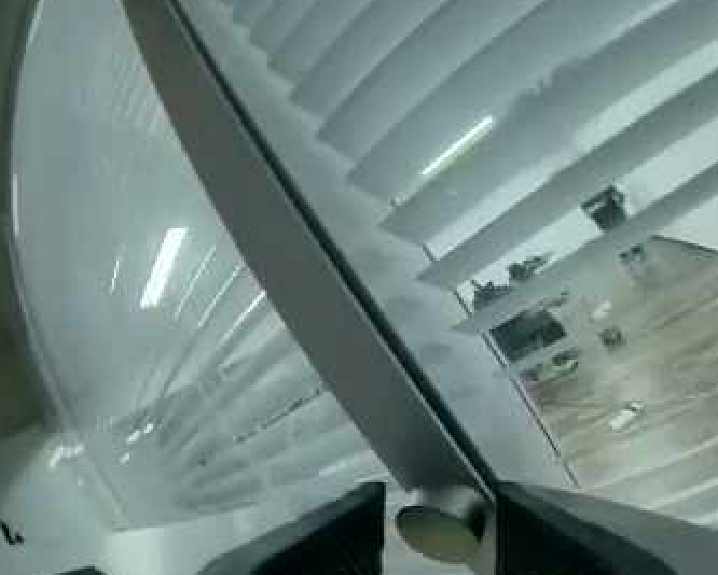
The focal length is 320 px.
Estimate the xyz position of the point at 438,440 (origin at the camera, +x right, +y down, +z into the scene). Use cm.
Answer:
(2.4, 4.9, 9.4)

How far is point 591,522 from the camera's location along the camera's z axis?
5.0cm

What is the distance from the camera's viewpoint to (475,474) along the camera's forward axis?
0.09 meters

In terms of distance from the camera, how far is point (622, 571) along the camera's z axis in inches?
1.25

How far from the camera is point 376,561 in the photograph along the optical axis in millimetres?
88

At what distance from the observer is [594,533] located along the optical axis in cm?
4.5

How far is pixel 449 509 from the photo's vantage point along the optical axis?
0.08m

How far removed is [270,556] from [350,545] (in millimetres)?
30

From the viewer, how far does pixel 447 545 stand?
8.4cm

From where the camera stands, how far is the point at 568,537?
47mm

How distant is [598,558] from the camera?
38mm

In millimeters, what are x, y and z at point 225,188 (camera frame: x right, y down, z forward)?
(-49, -36, 117)

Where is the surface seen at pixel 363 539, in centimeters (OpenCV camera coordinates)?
(-0.2, 7.5, 8.2)
